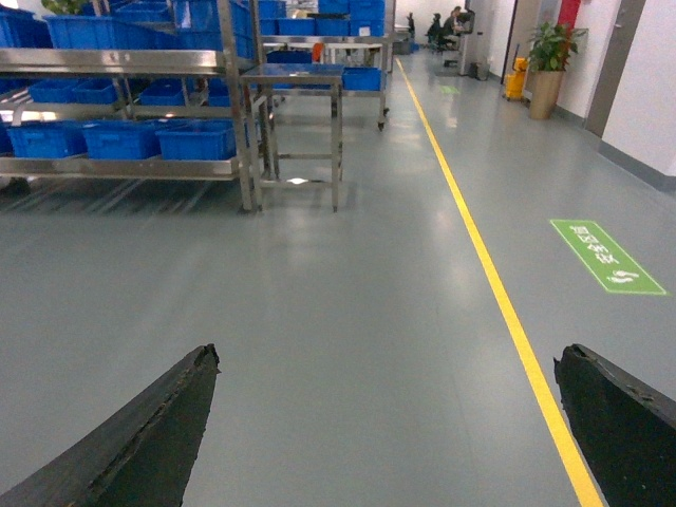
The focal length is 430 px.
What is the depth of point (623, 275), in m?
2.013
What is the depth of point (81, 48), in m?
2.096
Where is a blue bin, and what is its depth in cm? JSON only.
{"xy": [201, 139], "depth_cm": 227.2}
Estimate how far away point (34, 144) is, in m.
2.379
